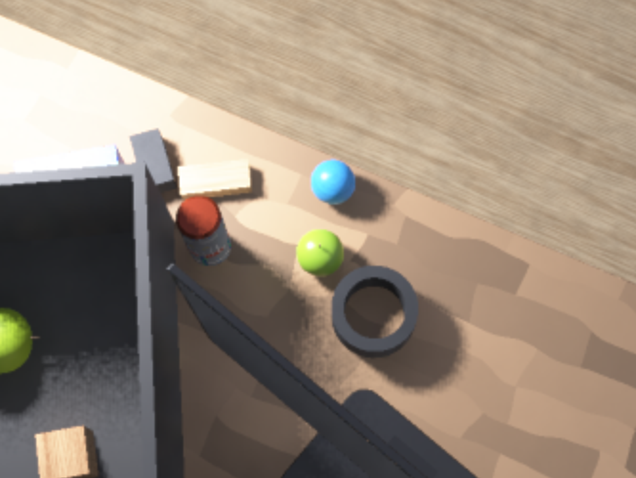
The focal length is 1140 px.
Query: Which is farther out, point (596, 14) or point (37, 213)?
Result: point (596, 14)
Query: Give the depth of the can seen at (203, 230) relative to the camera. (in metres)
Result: 1.33 metres
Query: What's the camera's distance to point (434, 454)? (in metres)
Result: 1.38 metres
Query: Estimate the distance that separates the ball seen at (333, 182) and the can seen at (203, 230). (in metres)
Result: 0.19 metres
